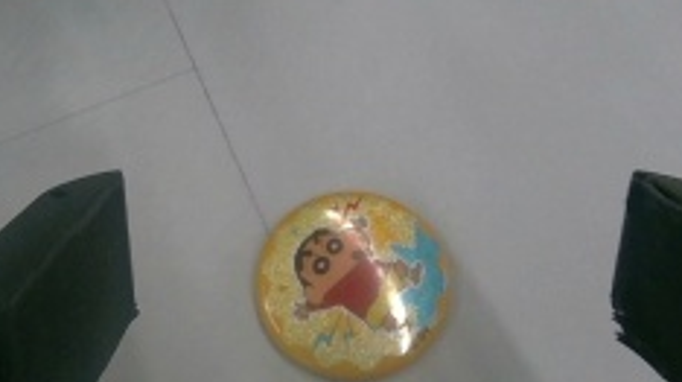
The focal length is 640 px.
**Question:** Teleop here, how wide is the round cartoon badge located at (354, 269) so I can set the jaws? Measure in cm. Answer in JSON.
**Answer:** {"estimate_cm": 4.2}

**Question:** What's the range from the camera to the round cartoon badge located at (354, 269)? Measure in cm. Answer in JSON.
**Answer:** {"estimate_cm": 14.2}

